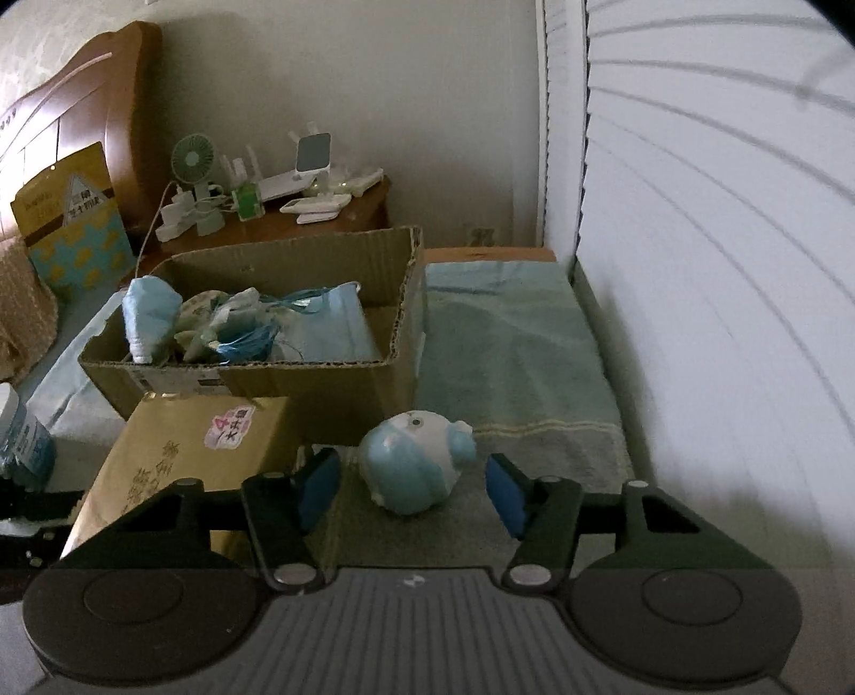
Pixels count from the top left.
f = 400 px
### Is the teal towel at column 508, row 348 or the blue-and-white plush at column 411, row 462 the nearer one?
The blue-and-white plush is closest.

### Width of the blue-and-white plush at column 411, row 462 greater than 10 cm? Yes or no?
no

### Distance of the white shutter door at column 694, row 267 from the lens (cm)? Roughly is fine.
The camera is 15 cm from the white shutter door at column 694, row 267.

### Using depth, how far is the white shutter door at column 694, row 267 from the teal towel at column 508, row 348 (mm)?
Approximately 134 mm.

